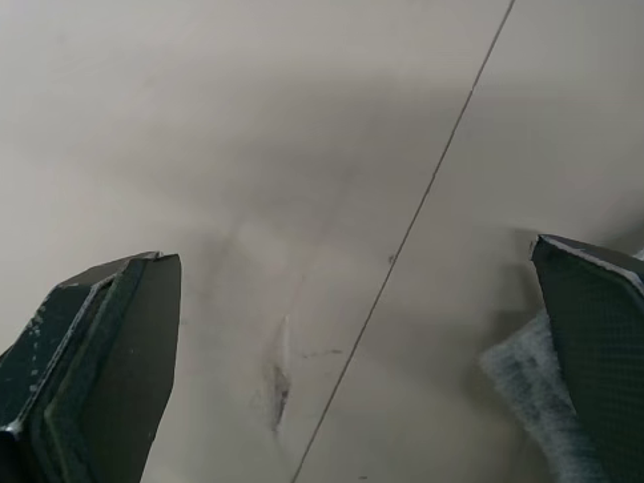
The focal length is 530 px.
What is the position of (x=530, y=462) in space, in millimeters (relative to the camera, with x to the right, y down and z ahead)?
(35, 38, 90)

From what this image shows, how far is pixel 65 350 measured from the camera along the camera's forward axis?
0.200 ft

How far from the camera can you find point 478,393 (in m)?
0.10

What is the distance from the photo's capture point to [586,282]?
79 mm

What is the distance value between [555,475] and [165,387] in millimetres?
66

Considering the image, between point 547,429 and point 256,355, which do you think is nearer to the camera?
point 547,429

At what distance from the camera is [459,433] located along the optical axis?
0.10 meters

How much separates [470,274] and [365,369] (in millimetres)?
29

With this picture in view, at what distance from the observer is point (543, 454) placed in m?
0.09

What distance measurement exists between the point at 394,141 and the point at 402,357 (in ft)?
0.16

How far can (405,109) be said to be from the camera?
125 millimetres

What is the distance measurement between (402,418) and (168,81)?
123 millimetres

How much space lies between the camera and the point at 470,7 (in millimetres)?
124

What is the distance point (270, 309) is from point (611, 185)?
0.08 meters

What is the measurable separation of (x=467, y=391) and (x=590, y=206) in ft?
0.14

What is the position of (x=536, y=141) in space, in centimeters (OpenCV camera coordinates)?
(4.4, -2.1, 11.0)

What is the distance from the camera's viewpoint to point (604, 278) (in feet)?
0.25

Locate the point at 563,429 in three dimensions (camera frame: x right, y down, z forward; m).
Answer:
(0.039, 0.030, 0.086)

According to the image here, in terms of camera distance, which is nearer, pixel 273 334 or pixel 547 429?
pixel 547 429

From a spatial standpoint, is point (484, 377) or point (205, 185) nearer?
point (484, 377)

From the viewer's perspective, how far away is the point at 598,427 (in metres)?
0.07
